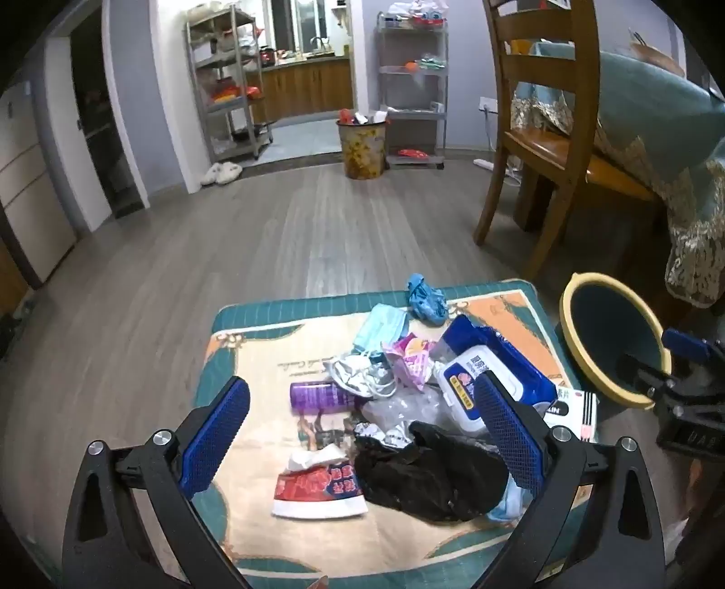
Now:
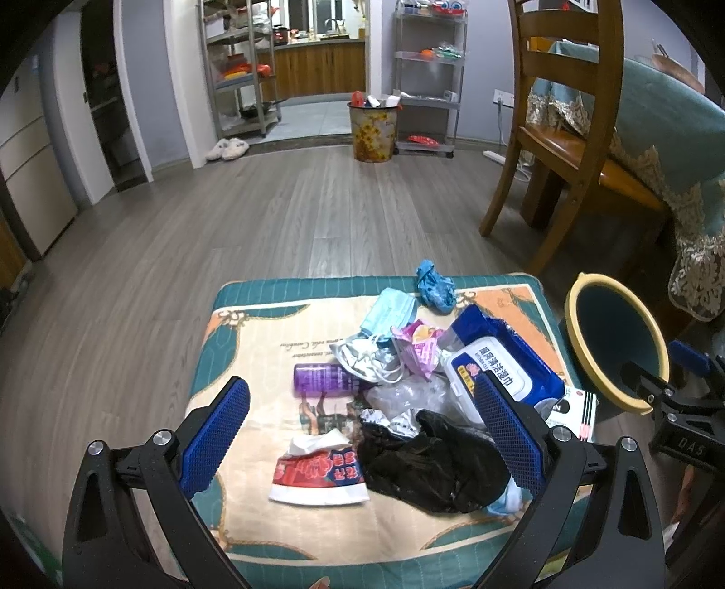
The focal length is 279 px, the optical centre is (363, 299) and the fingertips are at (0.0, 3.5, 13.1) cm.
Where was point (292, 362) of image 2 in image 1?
[289, 381]
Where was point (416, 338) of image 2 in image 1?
[408, 352]
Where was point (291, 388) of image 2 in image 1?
[289, 407]
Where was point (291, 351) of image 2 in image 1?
[288, 370]
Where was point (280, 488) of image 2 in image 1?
[281, 503]
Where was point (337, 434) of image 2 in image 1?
[334, 448]
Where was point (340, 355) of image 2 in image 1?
[334, 372]
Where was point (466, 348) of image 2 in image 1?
[457, 358]
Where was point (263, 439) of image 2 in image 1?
[264, 456]
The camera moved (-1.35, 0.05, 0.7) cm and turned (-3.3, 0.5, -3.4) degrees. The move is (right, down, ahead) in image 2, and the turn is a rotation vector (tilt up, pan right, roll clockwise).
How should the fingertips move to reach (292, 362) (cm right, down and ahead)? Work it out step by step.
In image 1: (289, 381)
Lens distortion: small
With the camera's turn undone = (289, 381) rotated by (3.3, -0.5, 3.4) degrees = (283, 359)
Shift in x = 283 − 292 = -9 px, too small to triangulate
Estimated depth ≈ 32.2 cm
Right of the camera ≈ -8.5 cm
Down from the camera ≈ 7.6 cm
From the fingertips = (right, down, depth) − fingertips = (-8.5, 7.6, 32.2) − (0.0, 3.5, 13.1) = (-8.5, 4.1, 19.1) cm
Would closing now pinch that exact spot? no
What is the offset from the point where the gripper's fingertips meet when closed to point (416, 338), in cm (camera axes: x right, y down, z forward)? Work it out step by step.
In image 1: (408, 352)
Lens distortion: small
With the camera's turn undone = (408, 352) rotated by (3.3, -0.5, 3.4) degrees = (402, 338)
Shift in x = 402 − 416 = -14 px
Pixels from centre = 402 − 363 = 39 px
Depth = (focal length × move right − pixels from centre × move ahead) ÷ shift = (279 × (-1.35) − 39 × 0.7) ÷ (-14) = (-376.65 − 27.3) ÷ (-14) = -403.95 ÷ (-14) = 28.9 cm
Right of the camera ≈ 5.5 cm
Down from the camera ≈ 4.2 cm
From the fingertips = (right, down, depth) − fingertips = (5.5, 4.2, 28.9) − (0.0, 3.5, 13.1) = (5.5, 0.7, 15.8) cm
Would closing now pinch that exact spot? no
